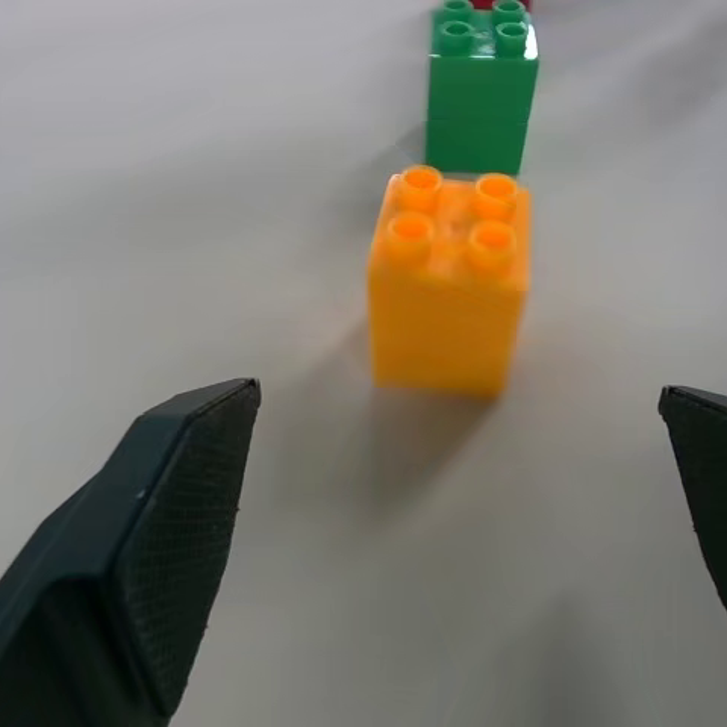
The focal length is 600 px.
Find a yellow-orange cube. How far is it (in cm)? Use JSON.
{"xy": [452, 241], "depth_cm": 12.3}
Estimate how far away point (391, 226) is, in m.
0.119
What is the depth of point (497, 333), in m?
0.125
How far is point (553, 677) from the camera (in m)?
0.095
